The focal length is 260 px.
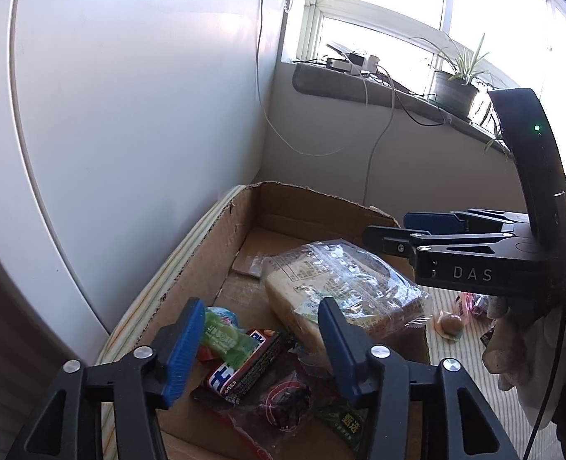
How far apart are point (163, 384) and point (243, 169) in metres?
0.514

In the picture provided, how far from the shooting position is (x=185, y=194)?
0.293 metres

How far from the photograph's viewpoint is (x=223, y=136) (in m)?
0.368

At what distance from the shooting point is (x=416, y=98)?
20.52 inches

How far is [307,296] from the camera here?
0.513 feet

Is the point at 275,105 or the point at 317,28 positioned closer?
the point at 275,105

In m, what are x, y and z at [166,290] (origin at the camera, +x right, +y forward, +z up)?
(-0.070, 0.140, -0.037)

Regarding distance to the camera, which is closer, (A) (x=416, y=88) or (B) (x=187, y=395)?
(B) (x=187, y=395)

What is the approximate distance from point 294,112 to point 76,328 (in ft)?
2.076

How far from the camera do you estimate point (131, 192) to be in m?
0.182

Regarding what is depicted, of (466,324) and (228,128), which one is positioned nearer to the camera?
(466,324)

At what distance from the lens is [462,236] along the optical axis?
0.115 meters

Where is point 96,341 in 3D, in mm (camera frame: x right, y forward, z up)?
(-148, 150, -89)

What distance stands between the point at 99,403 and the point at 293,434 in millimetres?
124

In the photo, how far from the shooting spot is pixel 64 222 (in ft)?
0.372

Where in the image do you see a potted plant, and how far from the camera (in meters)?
(455, 88), 0.495 meters

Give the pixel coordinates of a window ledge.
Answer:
(370, 90)

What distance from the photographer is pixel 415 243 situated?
0.137 metres

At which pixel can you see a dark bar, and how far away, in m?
[250, 370], 0.139 m

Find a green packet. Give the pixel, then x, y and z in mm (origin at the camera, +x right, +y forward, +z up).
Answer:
(225,337), at (-38, 157, -72)

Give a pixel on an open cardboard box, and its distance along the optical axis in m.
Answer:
(204, 260), 0.185 m

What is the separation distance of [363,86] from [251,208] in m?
0.479

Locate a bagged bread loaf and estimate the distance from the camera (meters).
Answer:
(333, 285), 0.166 meters
